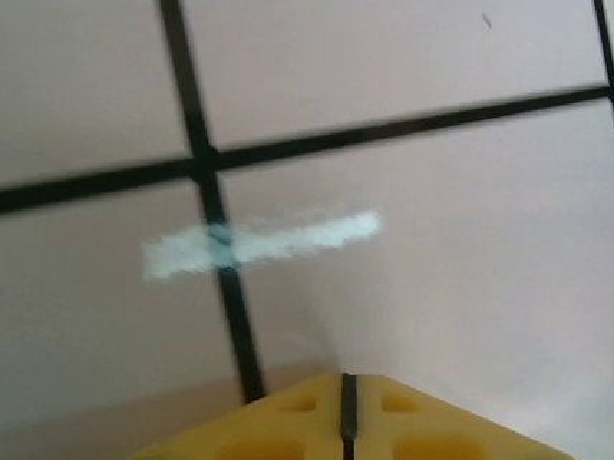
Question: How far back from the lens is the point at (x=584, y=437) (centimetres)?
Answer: 12.4 cm.

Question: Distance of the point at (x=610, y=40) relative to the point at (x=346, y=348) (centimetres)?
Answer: 9.7 cm.

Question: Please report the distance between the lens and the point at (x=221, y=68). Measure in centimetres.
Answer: 9.0 cm.

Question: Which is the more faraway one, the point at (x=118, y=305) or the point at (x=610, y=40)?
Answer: The point at (x=610, y=40).

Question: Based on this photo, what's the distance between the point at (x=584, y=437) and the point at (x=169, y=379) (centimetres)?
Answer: 9.3 cm.

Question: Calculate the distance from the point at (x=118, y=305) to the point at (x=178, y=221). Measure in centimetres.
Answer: 1.5 cm.

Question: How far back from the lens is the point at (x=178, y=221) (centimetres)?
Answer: 8.7 cm.

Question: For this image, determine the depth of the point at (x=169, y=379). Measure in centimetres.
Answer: 8.7 cm.

